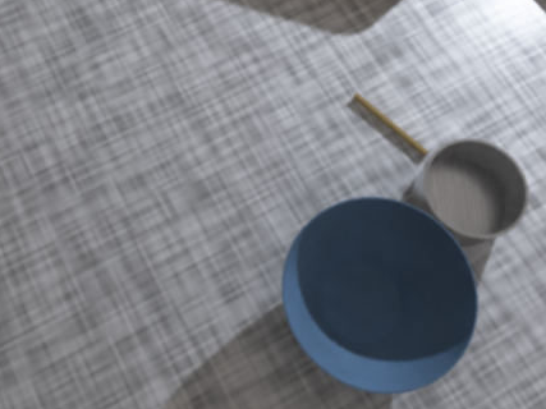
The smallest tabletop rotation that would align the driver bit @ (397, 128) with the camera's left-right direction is 43°.
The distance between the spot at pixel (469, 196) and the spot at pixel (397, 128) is 77 mm.
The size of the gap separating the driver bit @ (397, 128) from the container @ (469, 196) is 6 mm.
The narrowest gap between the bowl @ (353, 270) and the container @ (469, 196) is 17 mm.
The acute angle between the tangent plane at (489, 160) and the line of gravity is 4°.
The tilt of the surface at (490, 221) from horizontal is 1°.
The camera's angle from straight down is 18°.
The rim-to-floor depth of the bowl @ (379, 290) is 53 mm.
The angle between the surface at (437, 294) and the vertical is 36°.
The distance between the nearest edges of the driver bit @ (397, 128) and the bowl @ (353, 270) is 79 mm.
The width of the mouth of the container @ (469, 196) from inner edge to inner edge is 72 mm.
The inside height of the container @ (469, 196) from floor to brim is 30 mm.
